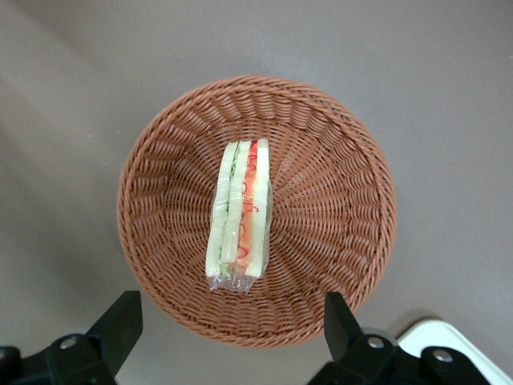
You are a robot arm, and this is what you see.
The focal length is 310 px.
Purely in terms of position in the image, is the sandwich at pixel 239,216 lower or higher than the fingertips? Higher
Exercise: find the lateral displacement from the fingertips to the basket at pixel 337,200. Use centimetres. Right: 10 cm
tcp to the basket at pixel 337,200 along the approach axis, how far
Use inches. Roughly 8 in
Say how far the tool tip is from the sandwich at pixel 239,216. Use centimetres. Roughly 12 cm
